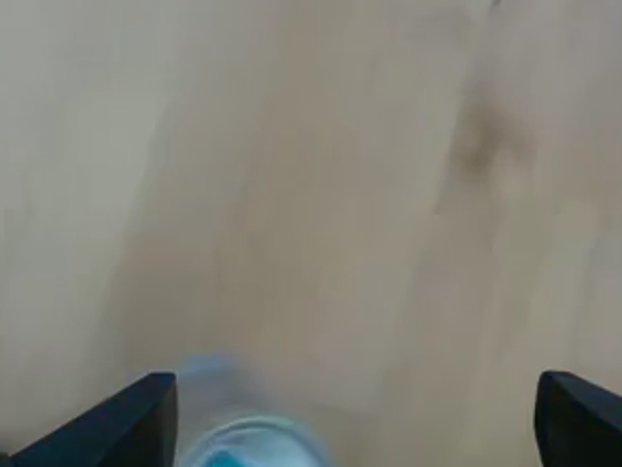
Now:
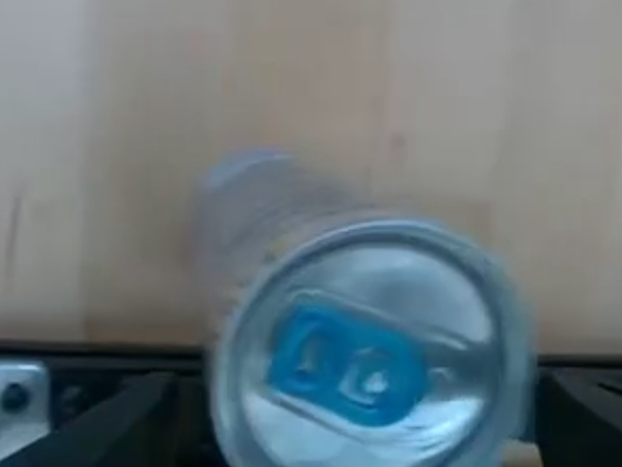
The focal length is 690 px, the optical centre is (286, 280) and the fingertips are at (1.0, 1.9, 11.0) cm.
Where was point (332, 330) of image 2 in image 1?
out of view
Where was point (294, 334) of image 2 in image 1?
out of view
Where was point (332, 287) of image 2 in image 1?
[240, 447]
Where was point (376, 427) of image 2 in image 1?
out of view
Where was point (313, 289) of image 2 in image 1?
[228, 447]
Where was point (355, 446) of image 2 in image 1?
out of view
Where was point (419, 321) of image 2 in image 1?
out of view
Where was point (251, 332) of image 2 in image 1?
[192, 463]
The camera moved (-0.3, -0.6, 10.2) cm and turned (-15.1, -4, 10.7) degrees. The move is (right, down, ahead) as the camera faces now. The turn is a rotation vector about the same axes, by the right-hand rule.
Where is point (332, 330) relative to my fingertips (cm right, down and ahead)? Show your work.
Same point in image 1: out of view, so can't triangulate
Estimated depth ≈ 10.6 cm
Right of the camera = (x - centre x) * depth / focal length = (332 - 286) * 10.6 / 690 = 0.7 cm
Down from the camera = (y - centre y) * depth / focal length = (330 - 280) * 10.6 / 690 = 0.8 cm
From the fingertips = (right, down, depth) - fingertips = (0.7, 0.8, 10.6) - (1.0, 1.9, 11.0) = (-0.3, -1.1, -0.4) cm
Would the fingertips close on that exact spot? maybe
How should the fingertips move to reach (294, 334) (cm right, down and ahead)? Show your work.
Same point in image 1: out of view, so can't triangulate
Estimated depth ≈ 10.5 cm
Right of the camera = (x - centre x) * depth / focal length = (294 - 286) * 10.5 / 690 = 0.1 cm
Down from the camera = (y - centre y) * depth / focal length = (334 - 280) * 10.5 / 690 = 0.8 cm
From the fingertips = (right, down, depth) - fingertips = (0.1, 0.8, 10.5) - (1.0, 1.9, 11.0) = (-0.9, -1.1, -0.5) cm
Would the fingertips close on that exact spot? maybe
